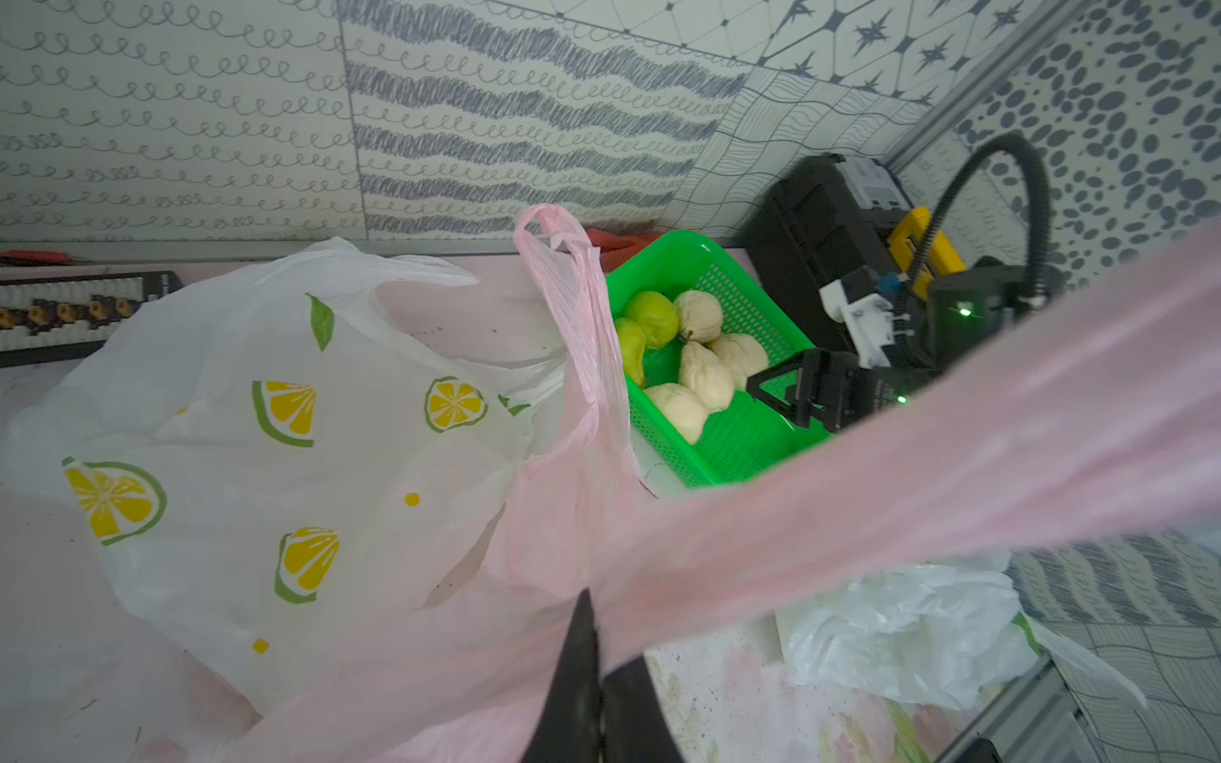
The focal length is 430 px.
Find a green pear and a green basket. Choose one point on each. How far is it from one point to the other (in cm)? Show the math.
Green pear: at (650, 308), depth ≈ 54.0 cm
Green basket: at (748, 440), depth ≈ 59.3 cm
Offset across the image ≈ 21.6 cm
Depth offset = 59.3 - 54.0 = 5.3 cm
Distance = √(offset across the image² + depth offset²) = √(21.6² + 5.3²) = 22.2 cm
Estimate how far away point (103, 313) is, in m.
0.37
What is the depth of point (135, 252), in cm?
42.5
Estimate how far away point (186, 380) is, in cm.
33.5
